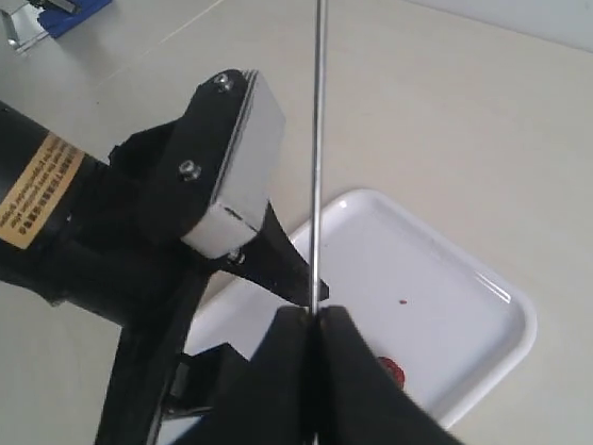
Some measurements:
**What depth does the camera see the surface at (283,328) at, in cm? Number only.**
10.4

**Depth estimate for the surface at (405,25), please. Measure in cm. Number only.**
58.1

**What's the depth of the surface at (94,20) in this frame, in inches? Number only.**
41.6

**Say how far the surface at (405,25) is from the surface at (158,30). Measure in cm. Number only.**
47.8

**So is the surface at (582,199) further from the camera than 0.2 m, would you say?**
yes

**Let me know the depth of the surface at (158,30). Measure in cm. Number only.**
88.4

